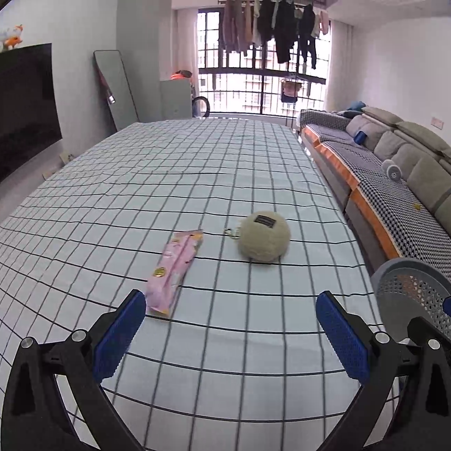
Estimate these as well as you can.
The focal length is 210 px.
**in camera coordinates (x forward, y left, z up), what is the position of the fuzzy beige ball? use cm.**
[25.0, -4.0, -0.7]

